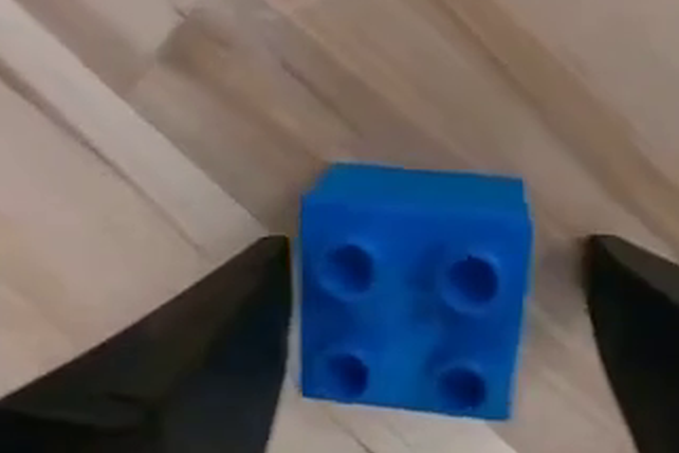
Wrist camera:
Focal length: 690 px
Query: Can the hand, opened 1.5 cm, get around the tiny blue block? True or false?
Result: False.
